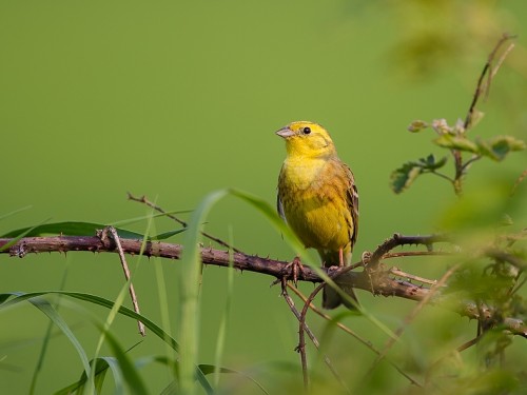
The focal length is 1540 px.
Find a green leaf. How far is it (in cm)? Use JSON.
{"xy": [456, 143], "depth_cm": 120.6}
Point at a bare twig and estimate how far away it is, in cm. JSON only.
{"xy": [352, 334], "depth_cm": 123.5}
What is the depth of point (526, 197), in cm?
111.0
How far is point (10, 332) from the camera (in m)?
1.511
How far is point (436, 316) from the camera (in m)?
1.182
